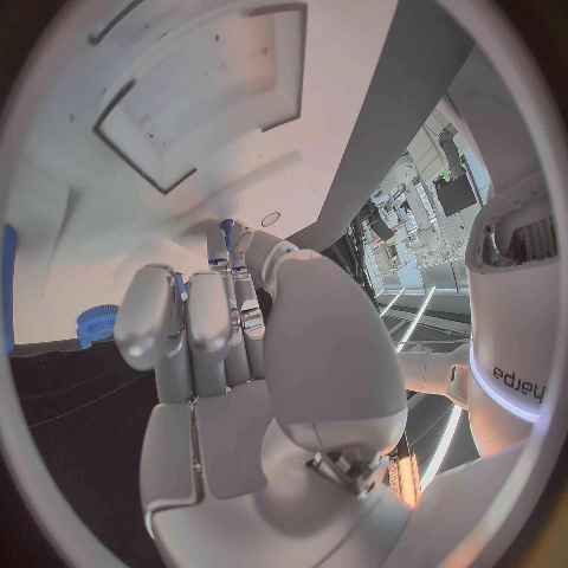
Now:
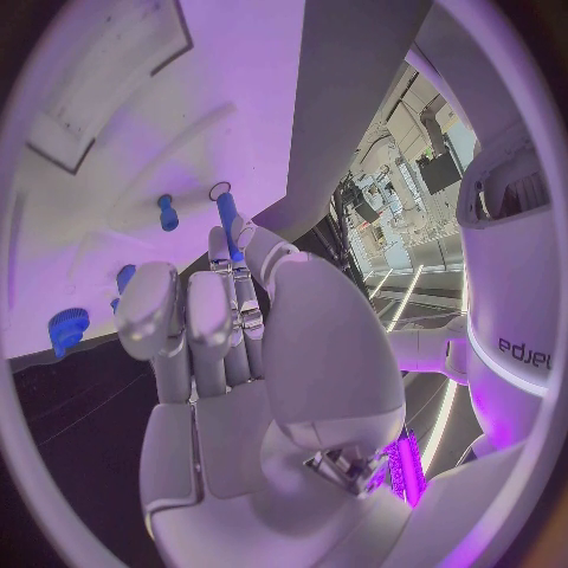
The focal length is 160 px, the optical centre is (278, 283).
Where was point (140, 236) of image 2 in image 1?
[195, 251]
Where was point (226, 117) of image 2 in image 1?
[292, 164]
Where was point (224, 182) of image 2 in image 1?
[275, 213]
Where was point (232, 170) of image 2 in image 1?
[285, 204]
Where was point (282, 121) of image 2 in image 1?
[330, 166]
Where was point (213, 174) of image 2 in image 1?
[269, 206]
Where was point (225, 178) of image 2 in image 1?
[277, 209]
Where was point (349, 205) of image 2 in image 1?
[364, 221]
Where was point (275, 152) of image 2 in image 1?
[319, 189]
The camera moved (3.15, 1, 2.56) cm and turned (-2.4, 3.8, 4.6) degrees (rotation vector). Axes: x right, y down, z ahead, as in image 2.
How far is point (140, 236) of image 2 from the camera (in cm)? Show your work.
Same point in image 1: (195, 251)
Lens distortion: too large to triangulate
Depth ≈ 10.8 cm
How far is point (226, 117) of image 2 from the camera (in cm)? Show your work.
Same point in image 1: (292, 164)
Lens distortion: too large to triangulate
Depth ≈ 8.0 cm
